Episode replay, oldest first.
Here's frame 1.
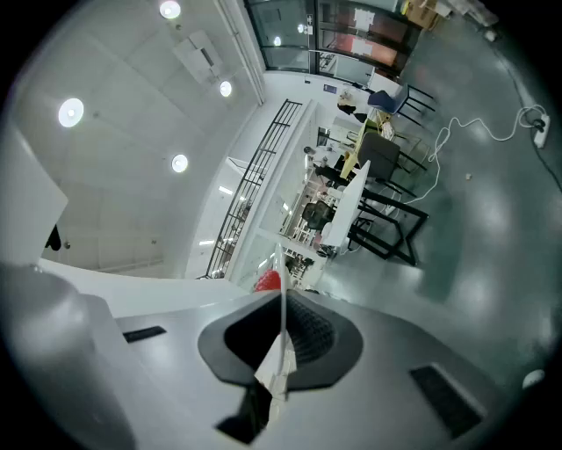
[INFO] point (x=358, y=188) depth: 0.91 metres.
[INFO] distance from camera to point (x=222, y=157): 4.85 metres.
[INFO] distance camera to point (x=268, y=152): 4.53 metres.
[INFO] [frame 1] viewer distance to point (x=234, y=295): 2.01 metres.
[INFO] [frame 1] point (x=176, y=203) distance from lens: 4.02 metres.
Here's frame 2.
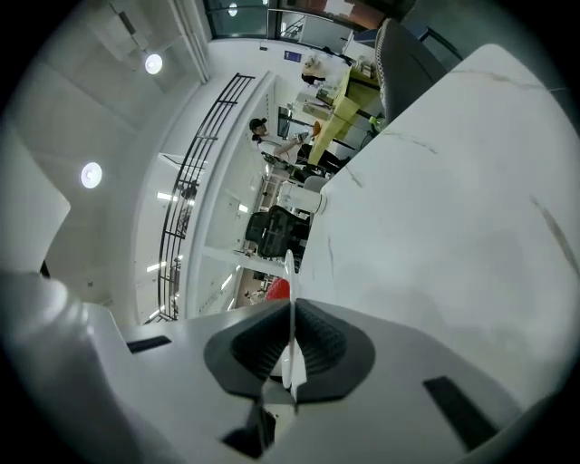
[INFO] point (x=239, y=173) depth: 3.70 metres.
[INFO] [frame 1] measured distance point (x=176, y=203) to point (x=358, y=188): 5.46 metres.
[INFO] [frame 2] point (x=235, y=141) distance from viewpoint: 2.79 metres.
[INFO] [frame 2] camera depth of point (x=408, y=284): 0.12 metres.
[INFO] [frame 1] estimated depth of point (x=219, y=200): 6.46 metres.
